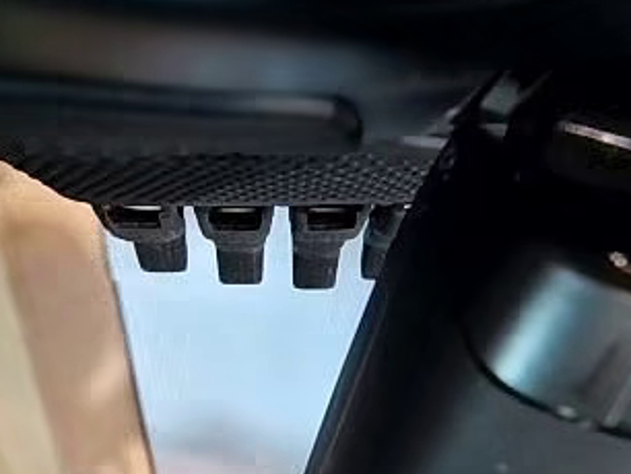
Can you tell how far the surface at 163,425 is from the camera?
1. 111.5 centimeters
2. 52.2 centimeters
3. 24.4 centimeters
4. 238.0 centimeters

2.

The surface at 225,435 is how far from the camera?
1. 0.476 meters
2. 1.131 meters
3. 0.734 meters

1.

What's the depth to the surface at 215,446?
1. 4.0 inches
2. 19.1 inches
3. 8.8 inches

2.

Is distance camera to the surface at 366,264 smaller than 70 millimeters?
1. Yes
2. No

2.

